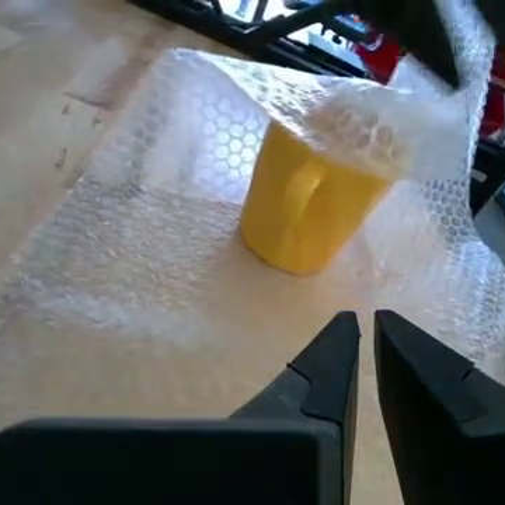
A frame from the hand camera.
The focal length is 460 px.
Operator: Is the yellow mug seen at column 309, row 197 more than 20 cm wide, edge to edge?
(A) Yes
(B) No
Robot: (B) No
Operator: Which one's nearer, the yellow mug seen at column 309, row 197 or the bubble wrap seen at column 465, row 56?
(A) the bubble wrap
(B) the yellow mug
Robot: (A) the bubble wrap
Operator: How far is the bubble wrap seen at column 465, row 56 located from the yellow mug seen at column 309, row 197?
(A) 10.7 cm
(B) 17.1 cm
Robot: (A) 10.7 cm
